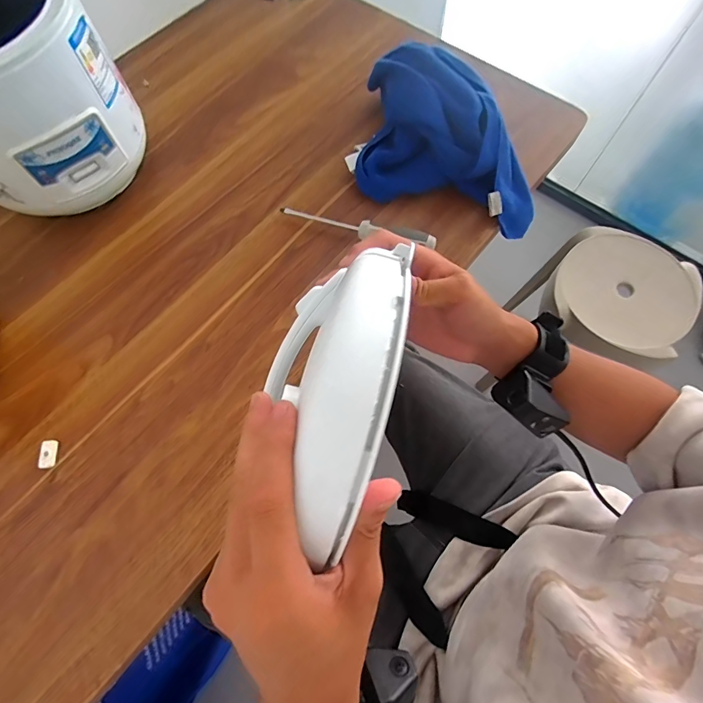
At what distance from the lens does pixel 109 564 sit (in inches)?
14.07

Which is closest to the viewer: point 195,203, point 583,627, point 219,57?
point 583,627

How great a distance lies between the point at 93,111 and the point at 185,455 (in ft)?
1.193

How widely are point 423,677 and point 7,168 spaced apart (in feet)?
2.209

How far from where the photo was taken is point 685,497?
0.299 m

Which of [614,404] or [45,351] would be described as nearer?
[614,404]

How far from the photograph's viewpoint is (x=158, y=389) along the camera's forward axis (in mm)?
409

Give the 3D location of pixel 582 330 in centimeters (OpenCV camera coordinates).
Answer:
(42.6, -3.8, 73.3)

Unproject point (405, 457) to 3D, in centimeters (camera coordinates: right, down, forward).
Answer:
(8.0, 15.8, 59.1)

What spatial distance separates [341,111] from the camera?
55.5 cm

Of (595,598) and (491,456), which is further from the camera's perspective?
(491,456)

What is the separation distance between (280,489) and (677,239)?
62.38 inches

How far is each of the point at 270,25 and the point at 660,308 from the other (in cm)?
85.1

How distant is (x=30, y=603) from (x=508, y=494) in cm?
50.2

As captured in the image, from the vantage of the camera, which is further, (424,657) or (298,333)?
(424,657)

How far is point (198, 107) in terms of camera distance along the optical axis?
1.852 feet

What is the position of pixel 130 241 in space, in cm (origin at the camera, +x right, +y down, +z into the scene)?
(-27.3, -13.6, 49.1)

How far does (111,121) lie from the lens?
0.431m

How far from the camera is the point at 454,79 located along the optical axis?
441mm

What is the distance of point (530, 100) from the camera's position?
573 mm

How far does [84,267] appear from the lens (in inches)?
18.76

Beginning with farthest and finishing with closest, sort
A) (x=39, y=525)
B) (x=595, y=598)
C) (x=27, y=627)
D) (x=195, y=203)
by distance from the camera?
1. (x=195, y=203)
2. (x=39, y=525)
3. (x=27, y=627)
4. (x=595, y=598)

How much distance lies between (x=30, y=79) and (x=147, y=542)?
1.434 ft
